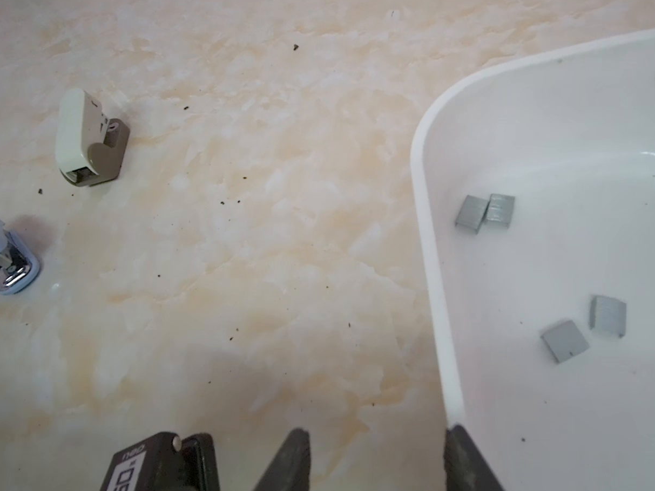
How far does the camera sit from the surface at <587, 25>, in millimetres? approximately 238 mm
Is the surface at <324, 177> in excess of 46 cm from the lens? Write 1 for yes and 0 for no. 0
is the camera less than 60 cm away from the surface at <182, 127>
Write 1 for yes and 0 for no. 1
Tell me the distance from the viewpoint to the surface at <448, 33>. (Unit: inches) approximately 10.9 in
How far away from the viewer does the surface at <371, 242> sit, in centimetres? approximately 21.3 cm
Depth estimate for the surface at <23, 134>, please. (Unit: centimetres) approximately 37.8 cm
